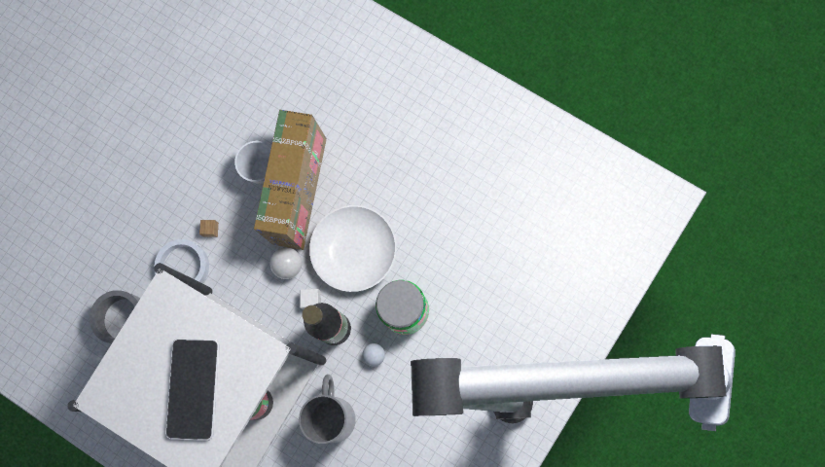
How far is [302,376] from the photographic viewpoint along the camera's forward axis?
186.7cm

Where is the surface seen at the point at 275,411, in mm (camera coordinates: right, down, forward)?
(-240, 312, 1859)

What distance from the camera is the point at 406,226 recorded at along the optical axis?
191.4cm

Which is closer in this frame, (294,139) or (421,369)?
(421,369)

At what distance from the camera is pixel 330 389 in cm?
184.0

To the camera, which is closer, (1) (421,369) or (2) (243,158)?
(1) (421,369)

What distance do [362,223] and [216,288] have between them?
0.955 ft

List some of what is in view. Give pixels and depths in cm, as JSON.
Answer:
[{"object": "bowl", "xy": [353, 248], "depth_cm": 191.0}, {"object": "cup", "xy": [253, 161], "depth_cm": 194.6}]

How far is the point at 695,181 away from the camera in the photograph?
8.954 ft

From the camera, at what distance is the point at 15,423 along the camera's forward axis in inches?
108.78

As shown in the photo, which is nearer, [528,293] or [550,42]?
[528,293]

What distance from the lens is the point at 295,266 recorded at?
6.135 ft

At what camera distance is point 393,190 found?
1928 millimetres

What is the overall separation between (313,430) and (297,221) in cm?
36.7

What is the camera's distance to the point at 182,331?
163.0cm

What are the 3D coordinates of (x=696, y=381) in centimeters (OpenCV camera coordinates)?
(33.5, 17.5, 125.0)

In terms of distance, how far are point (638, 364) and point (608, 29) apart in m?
1.760

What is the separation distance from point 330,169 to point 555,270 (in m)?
0.449
